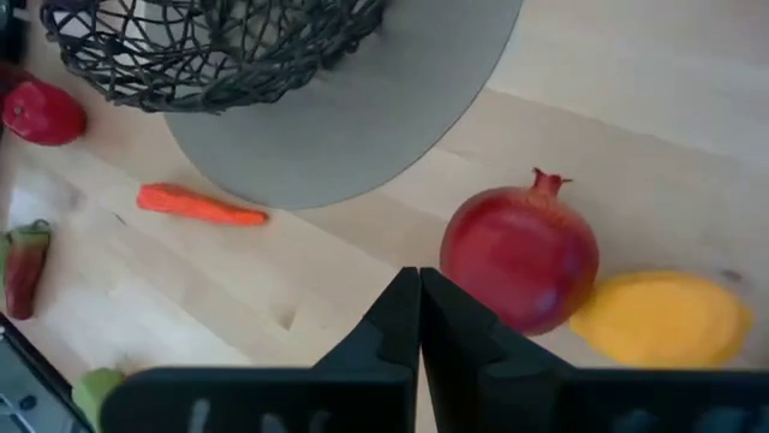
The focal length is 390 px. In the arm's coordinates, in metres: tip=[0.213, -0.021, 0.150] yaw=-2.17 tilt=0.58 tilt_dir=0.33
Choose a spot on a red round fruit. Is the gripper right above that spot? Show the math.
Red round fruit: pixel (519, 257)
Spot straight below the gripper: (497, 246)
Gap right in the picture ≈ 0.011 m
Gap up in the picture ≈ -0.005 m
Picture right, in the arm's axes = (cos(yaw), sin(yaw)) = (cos(-2.17), sin(-2.17)) = (-0.564, -0.826)
Picture up, in the arm's axes = (-sin(yaw), cos(yaw)) = (0.826, -0.564)
Move = gap right × picture right + gap up × picture up = 0.011 × (-0.564, -0.826) + (-0.005) × (0.826, -0.564) = (-0.010, -0.006) m
Target = tip + move = (0.213, -0.021) + (-0.010, -0.006) = (0.203, -0.027) m
Length of the move = √((-0.010)² + (-0.006)²) = 0.012 m
Lined up (within 0.02 m)? 0.012 < 0.02, so yes
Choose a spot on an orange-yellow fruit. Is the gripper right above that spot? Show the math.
Orange-yellow fruit: pixel (663, 315)
Spot straight below the gripper: (497, 246)
Gap right in the picture ≈ 0.075 m
Gap up in the picture ≈ -0.031 m
Picture right, in the arm's axes = (cos(yaw), sin(yaw)) = (cos(-2.17), sin(-2.17)) = (-0.564, -0.826)
Picture up, in the arm's axes = (-sin(yaw), cos(yaw)) = (0.826, -0.564)
Move = gap right × picture right + gap up × picture up = 0.075 × (-0.564, -0.826) + (-0.031) × (0.826, -0.564) = (-0.068, -0.044) m
Target = tip + move = (0.213, -0.021) + (-0.068, -0.044) = (0.145, -0.065) m
Length of the move = √((-0.068)² + (-0.044)²) = 0.081 m
Lined up (within 0.02 m)? 0.081 ≥ 0.02, so no
